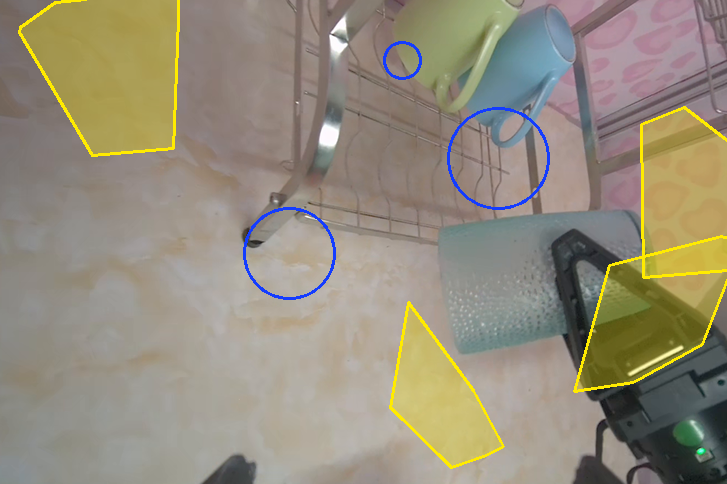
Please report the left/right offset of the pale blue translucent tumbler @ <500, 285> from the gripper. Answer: right 5.3 centimeters
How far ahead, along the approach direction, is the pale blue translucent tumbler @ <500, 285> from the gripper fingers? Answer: 11.8 centimeters
